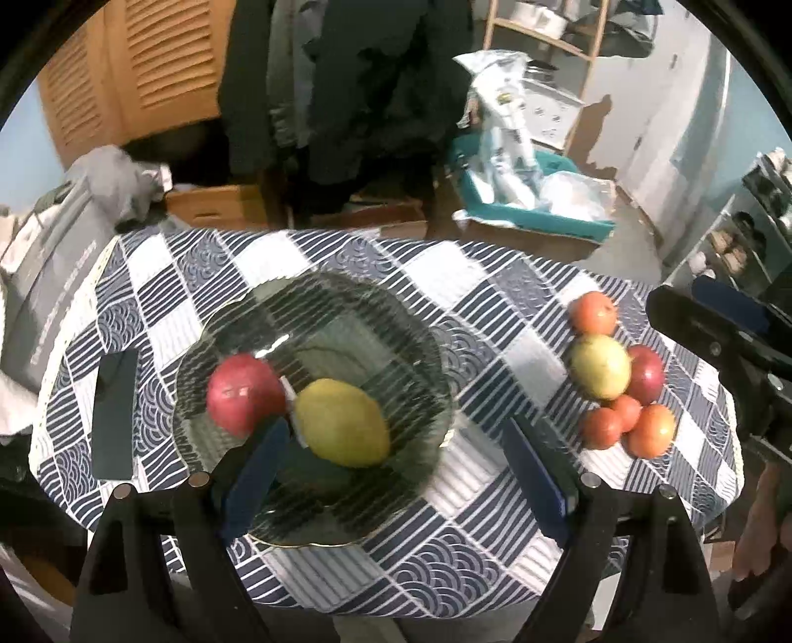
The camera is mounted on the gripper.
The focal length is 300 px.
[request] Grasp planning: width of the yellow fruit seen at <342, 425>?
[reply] roughly 0.064 meters
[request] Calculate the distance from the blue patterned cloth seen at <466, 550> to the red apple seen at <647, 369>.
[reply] The distance is about 0.277 meters.
